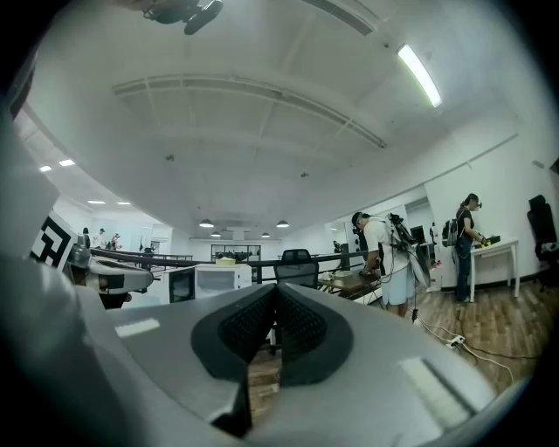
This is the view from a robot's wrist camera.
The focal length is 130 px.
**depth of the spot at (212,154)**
9.7 feet

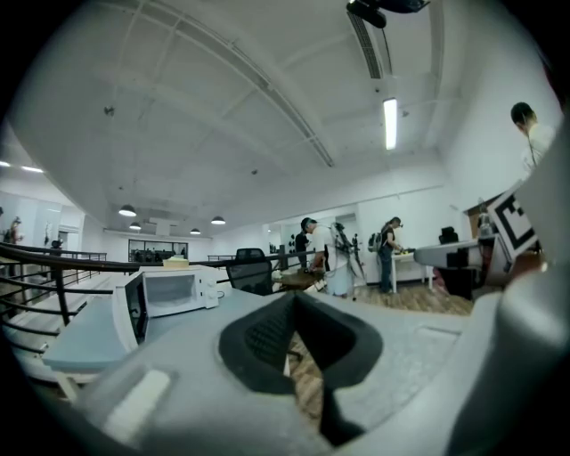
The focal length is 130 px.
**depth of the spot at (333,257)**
5.2 feet

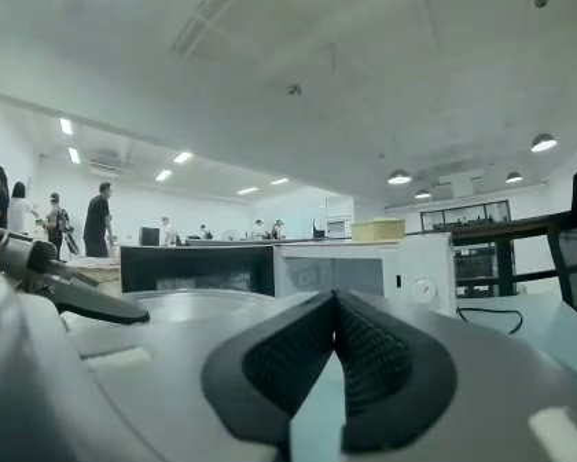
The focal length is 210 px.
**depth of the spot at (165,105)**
7.5 feet

